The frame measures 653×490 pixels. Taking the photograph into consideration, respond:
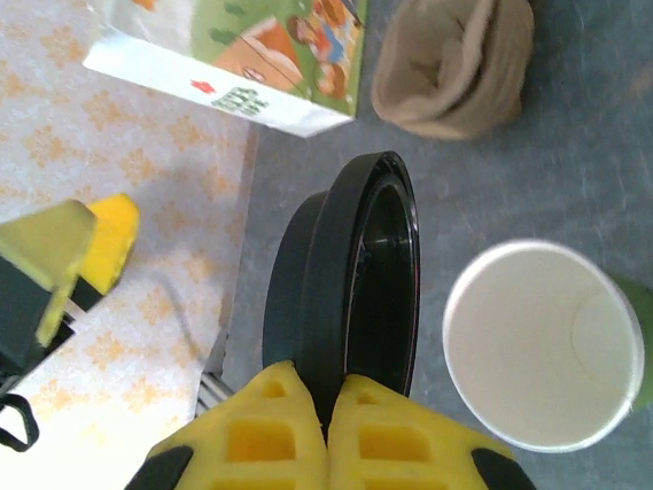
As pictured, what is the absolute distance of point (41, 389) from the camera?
2.110ft

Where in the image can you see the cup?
(545, 342)

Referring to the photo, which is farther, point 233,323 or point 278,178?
point 233,323

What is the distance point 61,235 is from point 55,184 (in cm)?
51.9

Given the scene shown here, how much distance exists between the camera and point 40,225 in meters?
0.193

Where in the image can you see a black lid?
(360, 267)

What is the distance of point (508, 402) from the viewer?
206 mm

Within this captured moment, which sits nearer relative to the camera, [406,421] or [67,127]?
[406,421]

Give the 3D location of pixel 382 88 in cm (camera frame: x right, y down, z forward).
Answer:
(4.4, -12.2, 34.4)

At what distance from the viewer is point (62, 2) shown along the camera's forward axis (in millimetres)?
618

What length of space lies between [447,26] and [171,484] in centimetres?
35.5

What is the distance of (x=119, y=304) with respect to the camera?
694 millimetres

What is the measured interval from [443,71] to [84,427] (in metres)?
0.695

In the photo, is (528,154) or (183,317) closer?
(528,154)

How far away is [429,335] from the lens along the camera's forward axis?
37.6 centimetres

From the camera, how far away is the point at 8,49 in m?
0.589

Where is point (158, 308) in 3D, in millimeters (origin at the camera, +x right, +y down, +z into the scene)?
(-270, 101, 728)

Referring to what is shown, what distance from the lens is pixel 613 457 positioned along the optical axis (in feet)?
0.838

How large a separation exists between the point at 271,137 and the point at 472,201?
397mm
